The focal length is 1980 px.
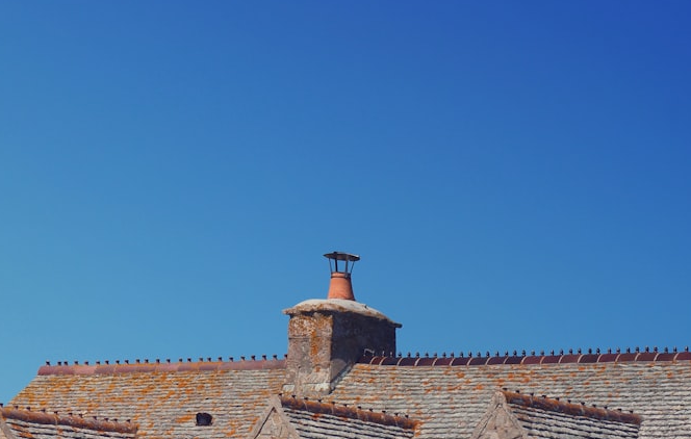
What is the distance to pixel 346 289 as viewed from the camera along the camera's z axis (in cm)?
3731

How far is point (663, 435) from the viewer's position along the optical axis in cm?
3083

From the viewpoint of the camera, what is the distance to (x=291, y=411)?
1201 inches

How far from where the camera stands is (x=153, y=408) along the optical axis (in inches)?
1433

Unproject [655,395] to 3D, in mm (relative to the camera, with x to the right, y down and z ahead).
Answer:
(5041, 2875, 32309)

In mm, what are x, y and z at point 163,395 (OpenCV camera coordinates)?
(-3398, 3302, 36850)

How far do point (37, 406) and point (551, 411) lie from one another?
11782 mm

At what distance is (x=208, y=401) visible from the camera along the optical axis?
36251 millimetres

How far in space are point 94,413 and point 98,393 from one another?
1.04 meters

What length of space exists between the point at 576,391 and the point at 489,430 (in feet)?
15.6

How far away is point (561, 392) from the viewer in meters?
33.4

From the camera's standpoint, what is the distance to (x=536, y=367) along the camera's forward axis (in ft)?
114

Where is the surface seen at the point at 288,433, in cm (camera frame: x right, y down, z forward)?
(-87, 328, 3019)

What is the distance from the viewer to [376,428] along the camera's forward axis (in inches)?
1257

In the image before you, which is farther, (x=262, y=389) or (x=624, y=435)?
(x=262, y=389)

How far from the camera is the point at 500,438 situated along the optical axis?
28806mm

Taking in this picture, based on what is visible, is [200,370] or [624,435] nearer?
[624,435]

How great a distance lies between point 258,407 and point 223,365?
90.5 inches

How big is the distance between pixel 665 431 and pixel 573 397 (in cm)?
242

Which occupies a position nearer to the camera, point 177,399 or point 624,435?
point 624,435

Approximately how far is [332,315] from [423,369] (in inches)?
80.3
